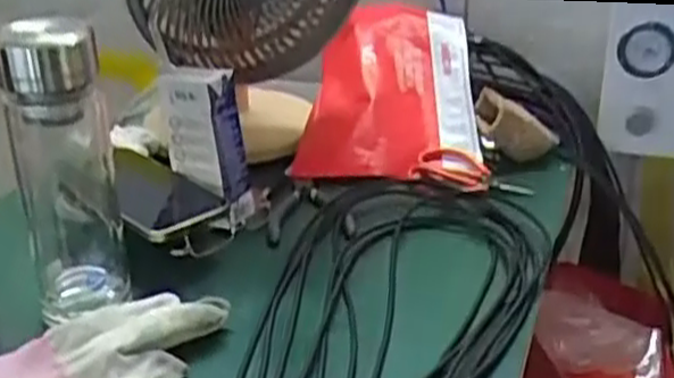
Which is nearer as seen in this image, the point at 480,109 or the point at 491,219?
the point at 491,219

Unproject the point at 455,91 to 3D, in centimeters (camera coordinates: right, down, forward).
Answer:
(12.3, -10.2, 91.1)

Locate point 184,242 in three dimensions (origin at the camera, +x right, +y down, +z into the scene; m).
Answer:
(-0.115, 0.040, 0.659)

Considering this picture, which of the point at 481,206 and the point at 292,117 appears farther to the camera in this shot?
the point at 292,117

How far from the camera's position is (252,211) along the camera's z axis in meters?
0.77

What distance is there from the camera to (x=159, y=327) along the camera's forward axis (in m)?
0.58

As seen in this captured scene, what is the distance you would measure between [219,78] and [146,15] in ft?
0.33

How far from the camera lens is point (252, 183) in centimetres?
77.2

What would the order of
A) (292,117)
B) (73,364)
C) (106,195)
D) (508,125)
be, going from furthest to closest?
1. (292,117)
2. (508,125)
3. (106,195)
4. (73,364)

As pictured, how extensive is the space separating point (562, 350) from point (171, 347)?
47.5cm

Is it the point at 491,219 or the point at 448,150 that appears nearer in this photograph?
the point at 491,219

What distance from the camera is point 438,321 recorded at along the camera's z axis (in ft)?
2.28

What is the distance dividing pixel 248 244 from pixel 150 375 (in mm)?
199

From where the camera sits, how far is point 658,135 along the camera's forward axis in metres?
0.95

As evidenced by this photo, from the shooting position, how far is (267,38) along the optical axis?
0.97 meters

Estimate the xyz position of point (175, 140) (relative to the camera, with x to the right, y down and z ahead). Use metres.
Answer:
(-0.138, -0.042, 0.749)

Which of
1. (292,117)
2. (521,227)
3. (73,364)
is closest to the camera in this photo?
(73,364)

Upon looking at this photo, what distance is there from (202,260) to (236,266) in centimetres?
3.0

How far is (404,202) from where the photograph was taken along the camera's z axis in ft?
2.51

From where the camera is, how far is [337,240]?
0.73 meters

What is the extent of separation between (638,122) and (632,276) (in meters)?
0.21

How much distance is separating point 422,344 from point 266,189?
0.690ft

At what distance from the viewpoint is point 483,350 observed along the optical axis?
576 millimetres
